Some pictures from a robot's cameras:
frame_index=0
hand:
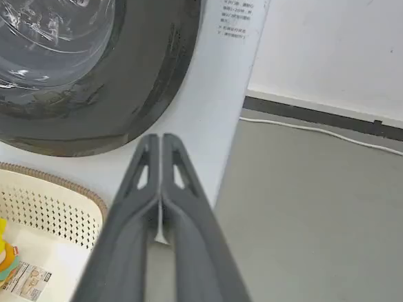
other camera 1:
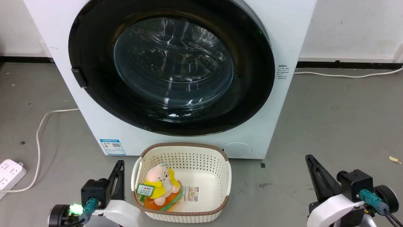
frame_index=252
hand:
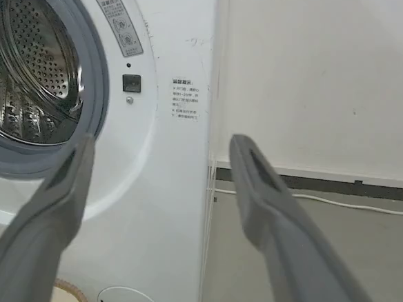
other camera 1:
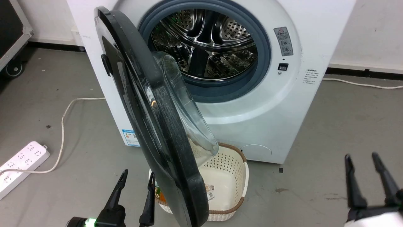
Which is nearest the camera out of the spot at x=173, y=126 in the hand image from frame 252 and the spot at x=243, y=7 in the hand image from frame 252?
The spot at x=173, y=126 in the hand image from frame 252.
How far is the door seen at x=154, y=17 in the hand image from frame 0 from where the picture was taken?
32.0 cm.
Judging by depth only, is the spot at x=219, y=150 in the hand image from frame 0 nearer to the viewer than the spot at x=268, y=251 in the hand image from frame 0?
Yes.
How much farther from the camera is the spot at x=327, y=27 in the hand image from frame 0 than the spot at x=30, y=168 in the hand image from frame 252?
36.9 cm.
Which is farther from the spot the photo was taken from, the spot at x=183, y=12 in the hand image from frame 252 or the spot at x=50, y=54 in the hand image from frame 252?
The spot at x=50, y=54 in the hand image from frame 252.
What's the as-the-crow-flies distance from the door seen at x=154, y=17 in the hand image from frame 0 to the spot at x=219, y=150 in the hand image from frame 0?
20.0 cm.
